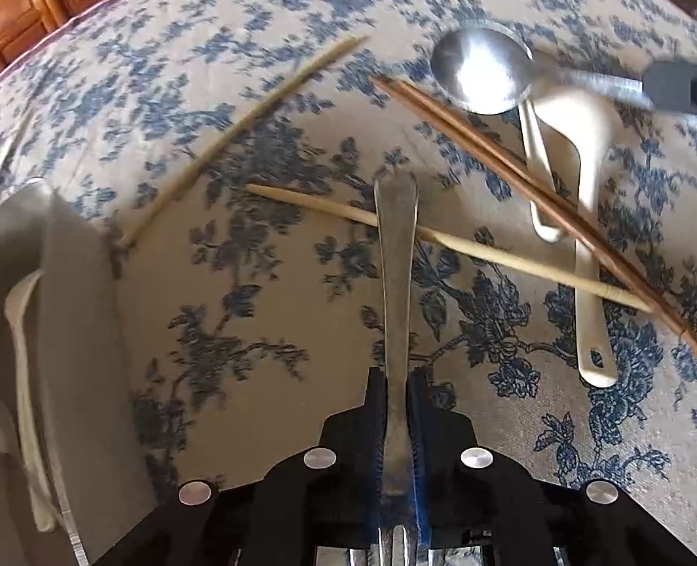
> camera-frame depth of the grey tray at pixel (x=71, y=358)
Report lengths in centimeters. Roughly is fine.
12 centimeters, roughly.
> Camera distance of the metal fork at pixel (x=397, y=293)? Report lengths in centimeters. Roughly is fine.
About 14 centimeters from the camera.
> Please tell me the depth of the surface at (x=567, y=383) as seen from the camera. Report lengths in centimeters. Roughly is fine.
About 13 centimeters from the camera.
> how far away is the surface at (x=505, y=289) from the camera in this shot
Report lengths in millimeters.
It's 151 millimeters away.
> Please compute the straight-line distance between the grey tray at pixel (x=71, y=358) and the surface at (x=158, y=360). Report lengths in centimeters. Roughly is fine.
I get 4 centimeters.
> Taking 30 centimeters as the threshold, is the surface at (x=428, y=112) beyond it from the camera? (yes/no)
No
